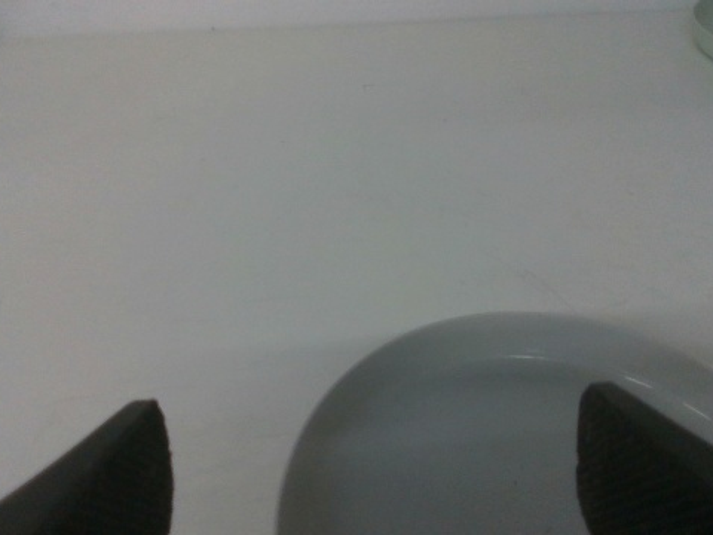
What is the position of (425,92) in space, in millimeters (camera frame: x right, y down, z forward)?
(50, -126, 486)

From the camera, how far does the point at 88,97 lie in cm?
49.2

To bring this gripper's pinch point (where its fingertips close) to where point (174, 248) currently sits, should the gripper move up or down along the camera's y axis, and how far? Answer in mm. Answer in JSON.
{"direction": "up", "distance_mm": 39}

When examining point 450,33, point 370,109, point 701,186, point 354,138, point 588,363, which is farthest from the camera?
point 450,33

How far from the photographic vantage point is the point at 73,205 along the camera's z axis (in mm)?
381

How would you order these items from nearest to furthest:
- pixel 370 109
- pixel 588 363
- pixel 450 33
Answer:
pixel 588 363 → pixel 370 109 → pixel 450 33

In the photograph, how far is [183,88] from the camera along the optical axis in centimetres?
50.0

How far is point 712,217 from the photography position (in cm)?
35.4

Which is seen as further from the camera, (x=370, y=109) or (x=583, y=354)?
(x=370, y=109)

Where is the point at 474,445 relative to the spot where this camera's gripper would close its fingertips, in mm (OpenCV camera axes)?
(38, 36, 127)

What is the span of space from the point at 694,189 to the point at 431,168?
0.485 ft

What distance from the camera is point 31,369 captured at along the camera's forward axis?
285 mm

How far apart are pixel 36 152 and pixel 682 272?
1.251 ft

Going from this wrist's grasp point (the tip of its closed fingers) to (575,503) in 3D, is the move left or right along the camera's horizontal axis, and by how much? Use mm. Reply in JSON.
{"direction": "right", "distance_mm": 69}

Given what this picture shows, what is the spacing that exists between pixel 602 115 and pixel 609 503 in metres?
0.394

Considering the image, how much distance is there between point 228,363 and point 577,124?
0.289 metres

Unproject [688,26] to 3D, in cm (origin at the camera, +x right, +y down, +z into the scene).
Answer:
(28.3, -20.6, 57.3)

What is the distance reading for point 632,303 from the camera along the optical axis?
0.304 meters

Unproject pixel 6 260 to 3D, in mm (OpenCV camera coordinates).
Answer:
(-176, -3, 343)

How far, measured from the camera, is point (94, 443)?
9.7 cm

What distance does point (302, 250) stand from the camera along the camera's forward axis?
34.3 cm

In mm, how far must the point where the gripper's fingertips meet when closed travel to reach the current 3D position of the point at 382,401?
146

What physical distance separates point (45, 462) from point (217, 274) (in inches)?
4.59

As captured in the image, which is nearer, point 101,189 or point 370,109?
point 101,189

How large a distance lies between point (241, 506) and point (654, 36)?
0.512 m

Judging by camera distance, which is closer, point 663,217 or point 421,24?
point 663,217

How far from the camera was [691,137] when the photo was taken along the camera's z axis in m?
0.424
